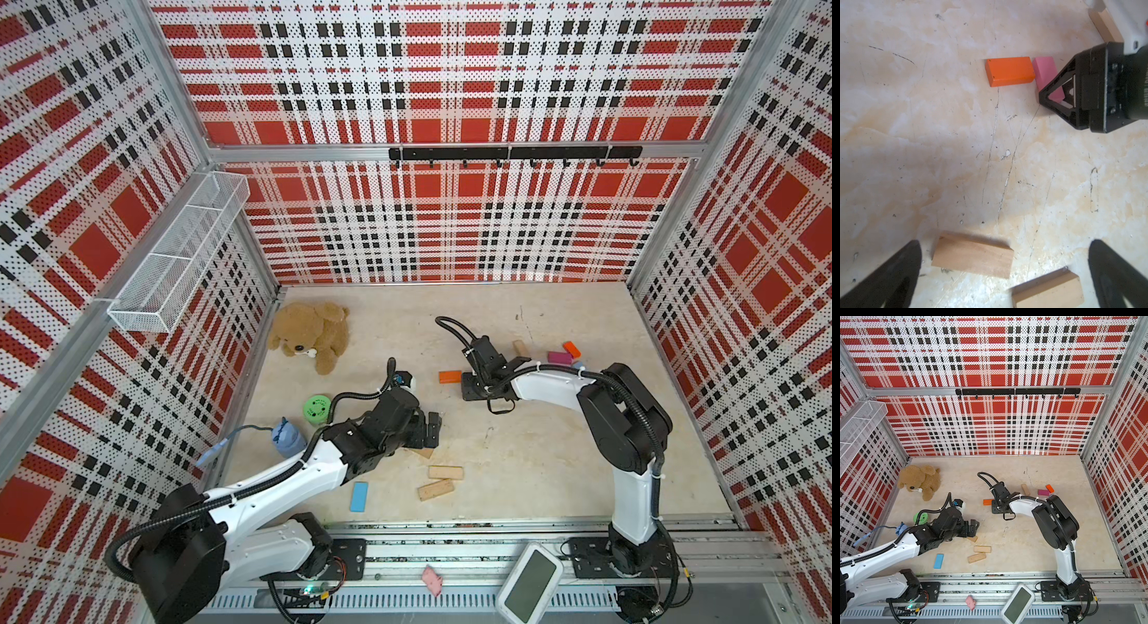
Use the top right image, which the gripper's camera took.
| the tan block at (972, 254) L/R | left |
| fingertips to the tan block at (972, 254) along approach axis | 4 cm |
